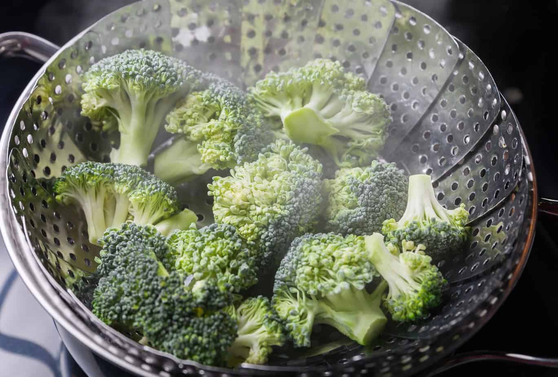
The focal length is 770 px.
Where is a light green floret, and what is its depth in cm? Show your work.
Location: (120, 198)
Opposite edges: (54, 183), (195, 216)
Apparent size = sqrt((195 - 54)^2 + (216 - 183)^2) = 145 px
True size ≈ 6.5 cm
Depth = focal length * true size / apparent size = 770 * 6.5 / 145 = 34.5 cm
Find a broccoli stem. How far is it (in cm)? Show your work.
Location: (355, 313)
Opposite edges: (322, 309), (387, 318)
Apparent size = sqrt((387 - 322)^2 + (318 - 309)^2) = 66 px
True size ≈ 2.7 cm
Depth = focal length * true size / apparent size = 770 * 2.7 / 66 = 31.5 cm
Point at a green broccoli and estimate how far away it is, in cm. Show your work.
Location: (163, 305)
Opposite edges: (99, 266), (228, 347)
Apparent size = sqrt((228 - 99)^2 + (347 - 266)^2) = 152 px
True size ≈ 6.0 cm
Depth = focal length * true size / apparent size = 770 * 6.0 / 152 = 30.4 cm
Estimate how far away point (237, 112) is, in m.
0.360
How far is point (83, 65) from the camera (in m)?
0.376
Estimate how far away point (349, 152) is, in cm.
37.4
